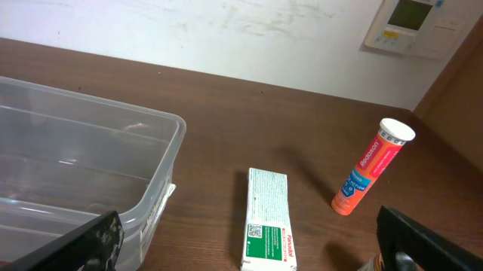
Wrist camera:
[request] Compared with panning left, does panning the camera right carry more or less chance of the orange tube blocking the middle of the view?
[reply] More
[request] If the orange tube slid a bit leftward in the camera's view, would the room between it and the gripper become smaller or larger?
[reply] Smaller
